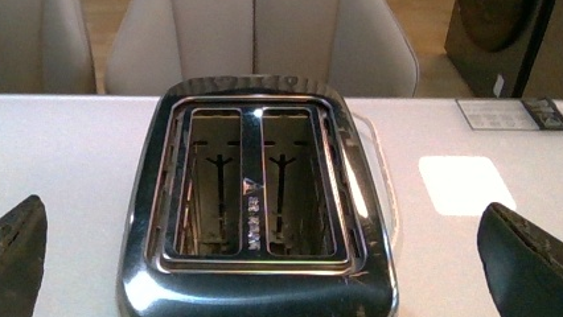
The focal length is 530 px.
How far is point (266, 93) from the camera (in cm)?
42.8
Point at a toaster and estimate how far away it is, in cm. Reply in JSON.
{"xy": [258, 285], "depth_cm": 27.7}
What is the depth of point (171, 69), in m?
0.892
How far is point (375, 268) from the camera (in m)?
0.286
